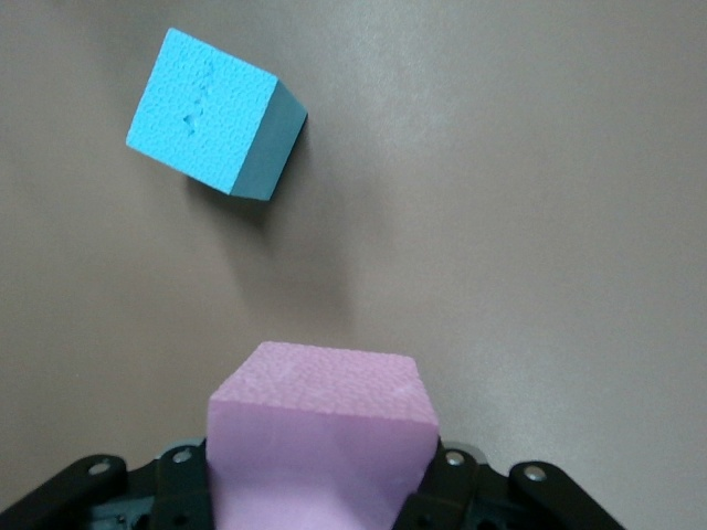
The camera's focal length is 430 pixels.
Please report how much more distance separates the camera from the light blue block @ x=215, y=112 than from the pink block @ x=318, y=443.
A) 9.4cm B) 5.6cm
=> A) 9.4cm
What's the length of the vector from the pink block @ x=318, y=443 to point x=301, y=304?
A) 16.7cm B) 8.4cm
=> A) 16.7cm
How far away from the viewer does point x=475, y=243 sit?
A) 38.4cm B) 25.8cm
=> B) 25.8cm
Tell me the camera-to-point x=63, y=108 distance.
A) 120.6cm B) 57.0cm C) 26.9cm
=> C) 26.9cm
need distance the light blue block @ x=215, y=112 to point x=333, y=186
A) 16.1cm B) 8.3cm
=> B) 8.3cm
